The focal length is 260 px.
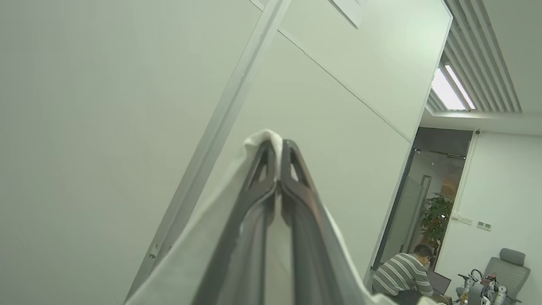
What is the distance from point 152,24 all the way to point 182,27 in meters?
0.064

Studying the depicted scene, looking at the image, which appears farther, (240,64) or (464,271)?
(464,271)

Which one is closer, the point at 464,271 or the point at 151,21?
the point at 151,21

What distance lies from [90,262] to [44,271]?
0.085 meters

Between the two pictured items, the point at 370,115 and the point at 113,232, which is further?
the point at 370,115

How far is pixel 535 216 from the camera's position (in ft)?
7.230

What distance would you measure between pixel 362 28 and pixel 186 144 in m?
0.684

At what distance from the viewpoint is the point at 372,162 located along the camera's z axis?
1019mm

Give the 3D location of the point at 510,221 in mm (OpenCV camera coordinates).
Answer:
(2148, 623, 2307)

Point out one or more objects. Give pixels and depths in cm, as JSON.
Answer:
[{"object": "person", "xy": [402, 275], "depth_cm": 247.7}]

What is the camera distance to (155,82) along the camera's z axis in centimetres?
56.3

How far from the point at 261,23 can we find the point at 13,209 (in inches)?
26.75

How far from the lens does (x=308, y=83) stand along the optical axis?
780 millimetres

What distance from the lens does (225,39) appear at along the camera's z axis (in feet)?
2.053

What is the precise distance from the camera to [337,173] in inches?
36.38

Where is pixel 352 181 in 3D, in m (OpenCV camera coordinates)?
(0.303, 0.107, 0.978)

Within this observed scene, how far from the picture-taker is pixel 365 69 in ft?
2.932

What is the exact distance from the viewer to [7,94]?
0.429 m
